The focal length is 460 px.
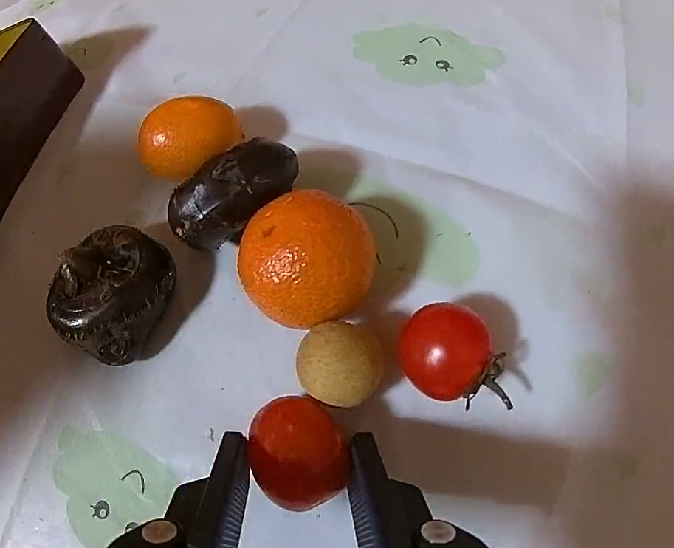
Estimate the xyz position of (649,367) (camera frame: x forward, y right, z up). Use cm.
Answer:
(11.8, 10.0, -2.6)

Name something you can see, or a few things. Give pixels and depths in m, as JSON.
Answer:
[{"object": "tablecloth", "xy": [602, 105], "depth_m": 0.160}, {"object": "red tomato", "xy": [300, 452], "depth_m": 0.104}, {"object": "smaller orange", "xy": [189, 136], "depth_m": 0.152}, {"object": "stemmed tomato", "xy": [445, 352], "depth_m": 0.112}, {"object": "dark oblong fruit", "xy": [233, 193], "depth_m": 0.129}, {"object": "dark knobbly fruit", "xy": [111, 293], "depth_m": 0.131}]

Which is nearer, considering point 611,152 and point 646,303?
point 646,303

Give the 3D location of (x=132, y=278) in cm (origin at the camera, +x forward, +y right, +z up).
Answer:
(13.5, -6.5, 0.0)

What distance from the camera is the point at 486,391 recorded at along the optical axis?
0.124 m

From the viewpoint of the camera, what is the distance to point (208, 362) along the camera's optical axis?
0.141 meters

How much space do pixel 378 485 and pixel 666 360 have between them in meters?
0.104

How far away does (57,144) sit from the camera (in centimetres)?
20.6

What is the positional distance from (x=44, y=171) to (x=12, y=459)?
0.145 m

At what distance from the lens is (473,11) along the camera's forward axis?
0.195m

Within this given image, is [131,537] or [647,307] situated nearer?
[131,537]

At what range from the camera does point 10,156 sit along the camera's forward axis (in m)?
0.187

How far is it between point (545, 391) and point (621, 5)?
223mm

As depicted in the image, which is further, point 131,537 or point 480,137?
point 480,137

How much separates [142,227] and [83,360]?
5.7 centimetres

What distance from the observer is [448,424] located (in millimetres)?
122

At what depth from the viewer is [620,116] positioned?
0.515 ft

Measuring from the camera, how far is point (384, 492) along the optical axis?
3.52 inches
